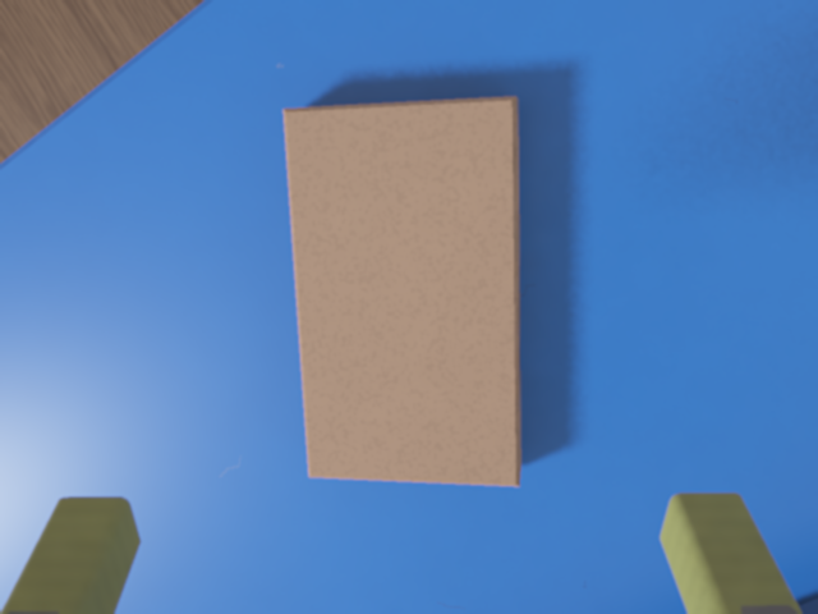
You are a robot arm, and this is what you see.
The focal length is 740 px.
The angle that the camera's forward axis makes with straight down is 16 deg.
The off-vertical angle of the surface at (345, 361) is 90 deg.
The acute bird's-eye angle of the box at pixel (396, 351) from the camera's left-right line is 88 deg.
